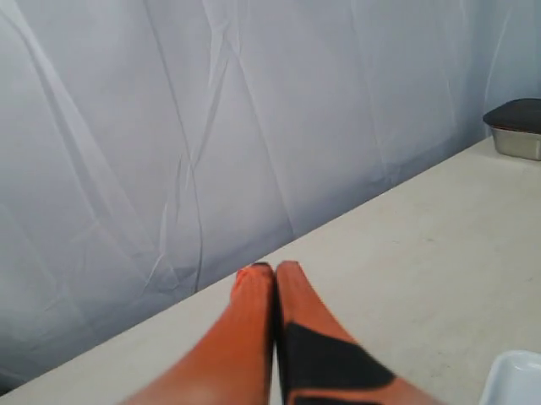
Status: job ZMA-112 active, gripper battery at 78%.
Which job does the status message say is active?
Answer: The active job is ZMA-112.
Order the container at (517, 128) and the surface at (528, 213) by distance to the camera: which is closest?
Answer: The surface at (528, 213), I think.
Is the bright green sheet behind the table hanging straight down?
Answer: The sheet is greyish, not green
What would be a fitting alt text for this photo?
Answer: A robot gripper reaches over a pale tabletop in front of a hanging plastic sheet.
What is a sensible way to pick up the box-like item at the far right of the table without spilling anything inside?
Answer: Grip its sides and keep it level
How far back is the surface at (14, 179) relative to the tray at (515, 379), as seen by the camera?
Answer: Around 20.2 cm deeper.
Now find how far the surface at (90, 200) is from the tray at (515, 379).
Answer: About 59.5 cm apart.
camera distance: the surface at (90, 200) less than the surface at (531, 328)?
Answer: no
